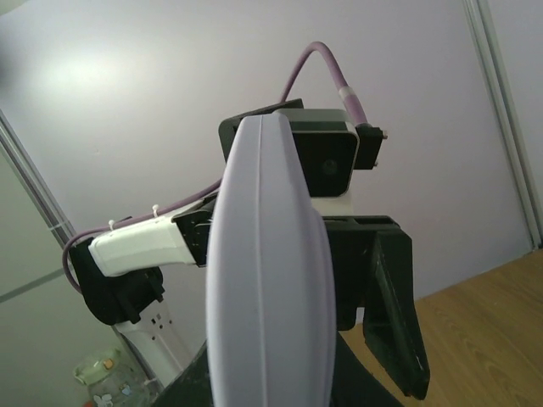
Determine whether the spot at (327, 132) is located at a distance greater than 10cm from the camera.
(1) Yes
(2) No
(1)
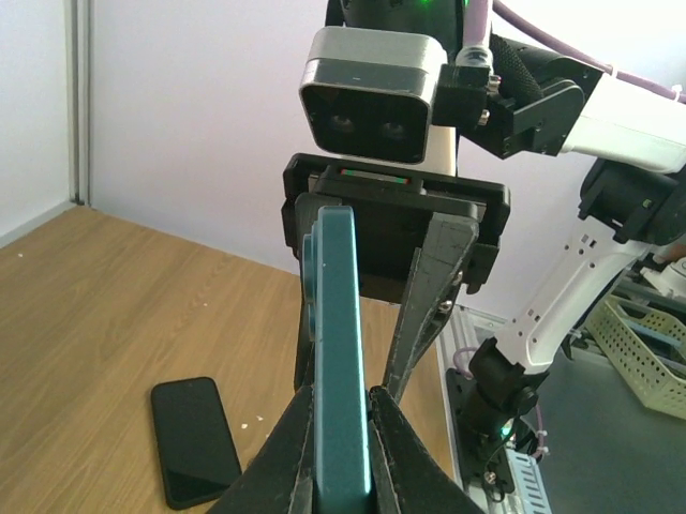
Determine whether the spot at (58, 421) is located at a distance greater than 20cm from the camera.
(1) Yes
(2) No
(1)
